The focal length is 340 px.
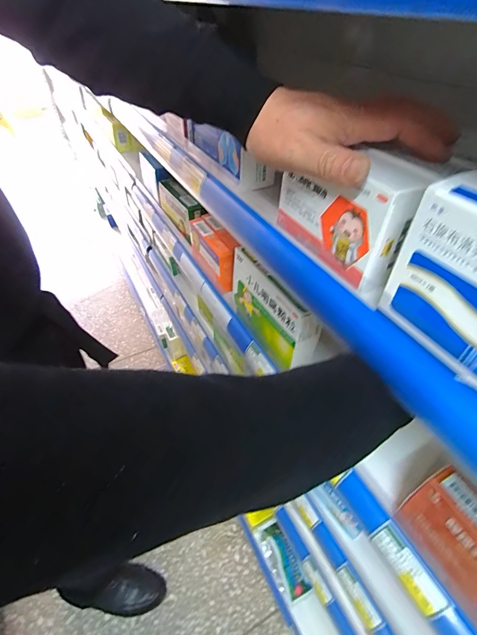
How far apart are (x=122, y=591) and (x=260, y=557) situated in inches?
13.28

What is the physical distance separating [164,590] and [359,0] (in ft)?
3.586

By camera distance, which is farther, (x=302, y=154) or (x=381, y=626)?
(x=381, y=626)

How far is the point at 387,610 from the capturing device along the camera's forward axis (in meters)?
0.423

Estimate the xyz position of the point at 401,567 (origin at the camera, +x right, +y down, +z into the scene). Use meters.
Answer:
(0.151, 0.231, 0.311)

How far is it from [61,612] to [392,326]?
104.0 centimetres

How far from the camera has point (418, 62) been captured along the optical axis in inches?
16.15

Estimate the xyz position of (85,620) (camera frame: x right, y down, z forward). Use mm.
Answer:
(-367, 729, 807)

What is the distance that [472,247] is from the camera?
0.565ft

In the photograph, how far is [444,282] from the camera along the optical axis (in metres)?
0.193

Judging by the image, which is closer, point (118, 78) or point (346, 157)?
point (346, 157)

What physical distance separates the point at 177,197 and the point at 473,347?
1.903 feet

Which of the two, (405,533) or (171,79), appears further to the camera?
(405,533)

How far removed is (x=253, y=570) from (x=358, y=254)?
0.943 meters

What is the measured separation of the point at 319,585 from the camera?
0.612m

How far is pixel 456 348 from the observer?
200mm

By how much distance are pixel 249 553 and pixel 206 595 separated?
14.0cm

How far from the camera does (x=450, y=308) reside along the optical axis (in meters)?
0.195

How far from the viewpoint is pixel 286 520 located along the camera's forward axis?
682 mm

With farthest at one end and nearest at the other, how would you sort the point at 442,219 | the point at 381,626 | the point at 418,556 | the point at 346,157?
the point at 381,626 → the point at 418,556 → the point at 346,157 → the point at 442,219

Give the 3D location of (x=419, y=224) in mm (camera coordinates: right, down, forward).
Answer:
(105, -54, 196)

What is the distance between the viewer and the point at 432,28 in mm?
365

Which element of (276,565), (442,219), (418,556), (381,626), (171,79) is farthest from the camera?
(276,565)
